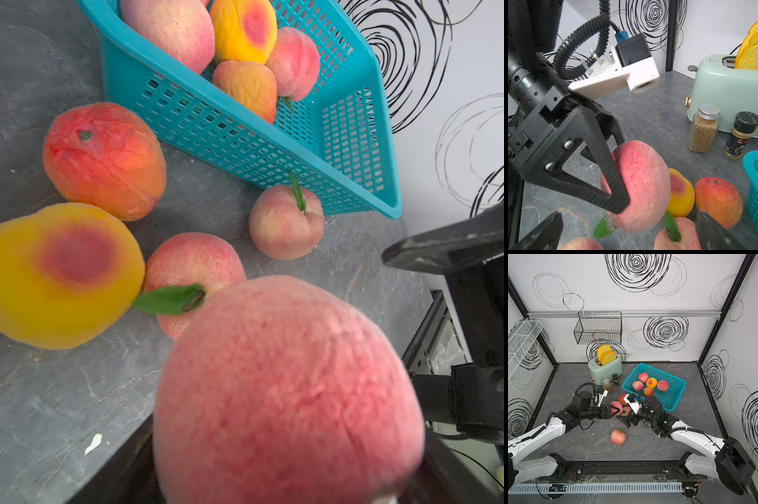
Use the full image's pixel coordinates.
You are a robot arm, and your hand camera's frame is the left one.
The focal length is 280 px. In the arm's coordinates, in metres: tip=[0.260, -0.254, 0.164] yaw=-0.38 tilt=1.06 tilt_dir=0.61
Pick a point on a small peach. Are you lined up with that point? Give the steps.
Small peach: pixel (287, 223)
Spot straight below the gripper: (127, 388)
Gap right in the picture: about 0.098 m
Gap up in the picture: about 0.132 m
Picture right, in the arm's axes = (cos(yaw), sin(yaw)) = (cos(-0.38), sin(-0.38)) = (0.929, -0.371)
Picture up, in the arm's axes = (-sin(yaw), cos(yaw)) = (0.371, 0.929)
Move = gap right * picture right + gap up * picture up = 0.098 * (0.929, -0.371) + 0.132 * (0.371, 0.929) = (0.140, 0.086) m
Target = tip + move = (0.260, -0.254) + (0.140, 0.086) = (0.400, -0.168) m
Distance to move = sqrt(0.140^2 + 0.086^2) = 0.164 m
Lined up (within 0.02 m)? 0.164 >= 0.02, so no
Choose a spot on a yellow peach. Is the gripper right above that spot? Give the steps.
Yellow peach: pixel (53, 275)
Spot straight below the gripper: (127, 388)
Gap right in the picture: about -0.063 m
Gap up in the picture: about 0.052 m
Picture right, in the arm's axes = (cos(yaw), sin(yaw)) = (cos(-0.38), sin(-0.38)) = (0.929, -0.371)
Picture up, in the arm's axes = (-sin(yaw), cos(yaw)) = (0.371, 0.929)
Move = gap right * picture right + gap up * picture up = -0.063 * (0.929, -0.371) + 0.052 * (0.371, 0.929) = (-0.039, 0.072) m
Target = tip + move = (0.260, -0.254) + (-0.039, 0.072) = (0.221, -0.182) m
Distance to move = sqrt((-0.039)^2 + 0.072^2) = 0.082 m
Lined up (within 0.02 m)? 0.082 >= 0.02, so no
